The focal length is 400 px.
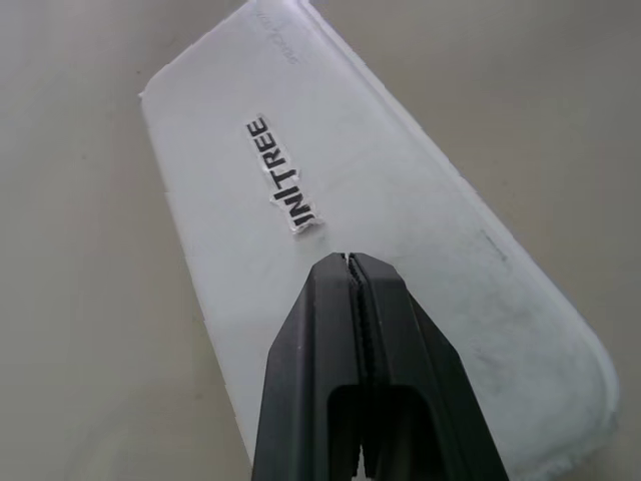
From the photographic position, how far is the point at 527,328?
8.3 centimetres

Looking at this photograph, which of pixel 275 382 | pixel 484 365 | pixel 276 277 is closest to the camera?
pixel 275 382

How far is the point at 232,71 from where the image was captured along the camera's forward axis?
5.87 inches

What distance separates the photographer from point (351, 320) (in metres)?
0.068

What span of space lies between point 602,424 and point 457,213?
5.2cm

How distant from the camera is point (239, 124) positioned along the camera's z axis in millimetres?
138

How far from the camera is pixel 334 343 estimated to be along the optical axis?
2.49 inches

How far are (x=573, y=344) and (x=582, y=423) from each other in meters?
0.015

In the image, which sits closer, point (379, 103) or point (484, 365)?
point (484, 365)

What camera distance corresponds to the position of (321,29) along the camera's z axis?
138mm

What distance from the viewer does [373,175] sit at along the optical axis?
0.363 feet

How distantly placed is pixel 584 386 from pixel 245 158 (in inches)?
4.33

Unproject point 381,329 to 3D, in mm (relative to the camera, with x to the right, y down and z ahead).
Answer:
(10, 14, 65)

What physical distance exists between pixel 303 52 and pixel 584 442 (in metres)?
0.134

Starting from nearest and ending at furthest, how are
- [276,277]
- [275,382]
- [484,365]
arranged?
[275,382]
[484,365]
[276,277]

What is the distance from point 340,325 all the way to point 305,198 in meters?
0.057

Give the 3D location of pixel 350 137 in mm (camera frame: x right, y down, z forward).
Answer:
(9, -31, 118)

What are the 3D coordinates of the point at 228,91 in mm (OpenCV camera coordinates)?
(-34, -56, 146)

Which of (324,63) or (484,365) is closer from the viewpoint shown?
(484,365)

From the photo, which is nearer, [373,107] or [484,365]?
[484,365]

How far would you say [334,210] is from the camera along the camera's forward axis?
11.2 centimetres

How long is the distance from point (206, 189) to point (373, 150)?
0.060 metres

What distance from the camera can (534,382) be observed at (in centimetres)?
8.1
